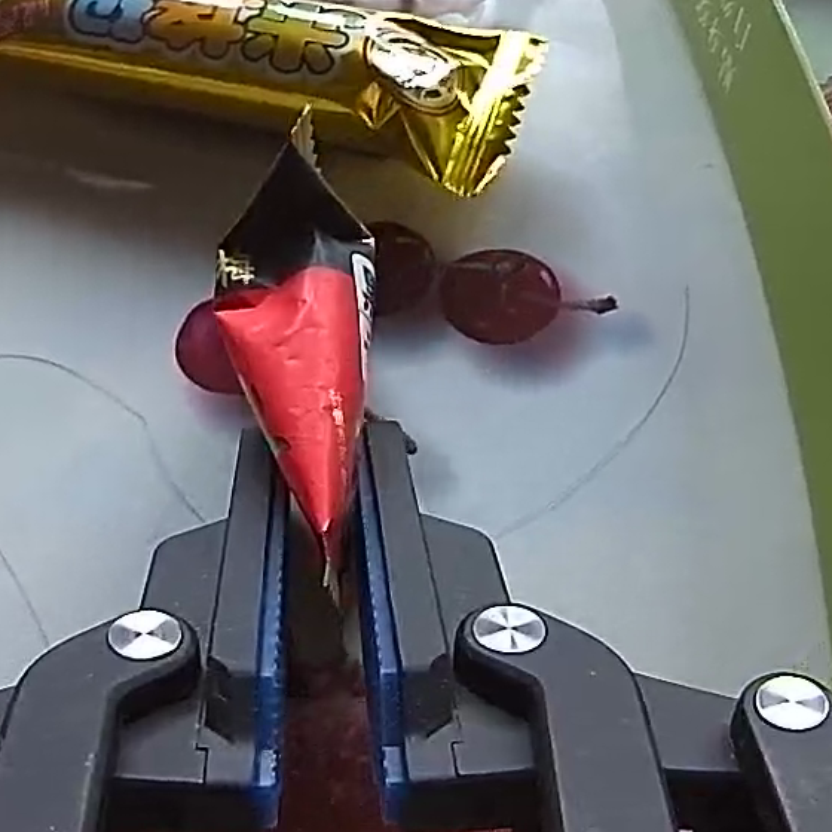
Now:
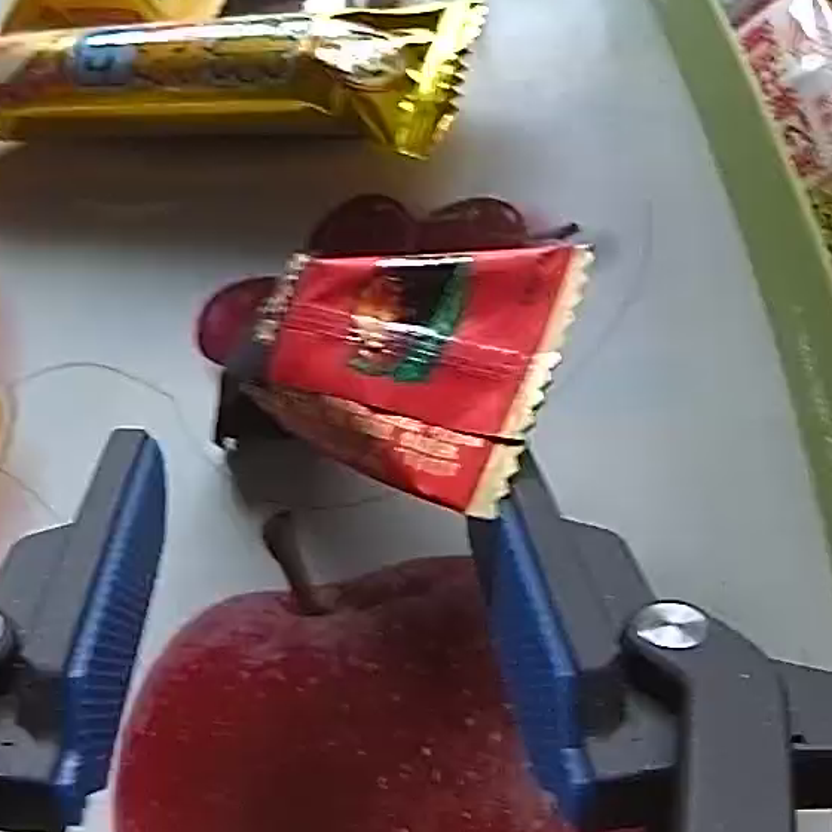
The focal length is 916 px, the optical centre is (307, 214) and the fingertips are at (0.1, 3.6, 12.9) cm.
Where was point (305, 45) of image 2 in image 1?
[356, 44]
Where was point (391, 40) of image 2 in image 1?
[445, 59]
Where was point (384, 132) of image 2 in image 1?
[431, 160]
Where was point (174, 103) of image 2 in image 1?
[183, 75]
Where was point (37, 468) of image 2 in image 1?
out of view
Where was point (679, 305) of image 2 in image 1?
[713, 404]
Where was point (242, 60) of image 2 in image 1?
[281, 45]
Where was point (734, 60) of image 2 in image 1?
out of view
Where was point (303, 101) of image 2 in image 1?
[341, 105]
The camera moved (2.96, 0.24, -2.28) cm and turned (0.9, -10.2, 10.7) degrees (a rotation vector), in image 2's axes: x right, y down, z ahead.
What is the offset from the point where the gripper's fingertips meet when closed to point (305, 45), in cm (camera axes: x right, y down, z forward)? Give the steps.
Same point in image 1: (356, 44)
Lens distortion: small
Corrected for the turn = (356, 44) rotated by (-0.9, 10.2, -10.7) degrees = (489, 33)
Shift in x = 489 - 305 = 184 px
Pixels from centre = 489 - 307 = 182 px
Depth = (focal length * move right - pixels from centre * move ahead) / shift = (916 * 2.96 - 182 * (-2.28)) / 184 = (2711.36 - (-414.96)) / 184 = 3126.32 / 184 = 17.0 cm
Right of the camera = (x - centre x) * depth / focal length = (305 - 307) * 17.0 / 916 = 0.0 cm
Down from the camera = (y - centre y) * depth / focal length = (45 - 214) * 17.0 / 916 = -3.1 cm
From the fingertips = (right, down, depth) - fingertips = (0.0, -3.1, 17.0) - (0.1, 3.6, 12.9) = (-0.1, -6.7, 4.1) cm
Between the fingers? no
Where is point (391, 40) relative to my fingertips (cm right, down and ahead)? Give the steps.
Same point in image 1: (445, 59)
Lens distortion: small
Corrected for the turn = (445, 59) rotated by (-0.9, 10.2, -10.7) degrees = (585, 28)
Shift in x = 585 - 391 = 194 px
Pixels from centre = 585 - 307 = 278 px
Depth = (focal length * move right - pixels from centre * move ahead) / shift = (916 * 2.96 - 278 * (-2.28)) / 194 = (2711.36 - (-633.84)) / 194 = 3345.2 / 194 = 17.2 cm
Right of the camera = (x - centre x) * depth / focal length = (391 - 307) * 17.2 / 916 = 1.6 cm
Down from the camera = (y - centre y) * depth / focal length = (40 - 214) * 17.2 / 916 = -3.3 cm
From the fingertips = (right, down, depth) - fingertips = (1.6, -3.3, 17.2) - (0.1, 3.6, 12.9) = (1.5, -6.9, 4.3) cm
Between the fingers? no
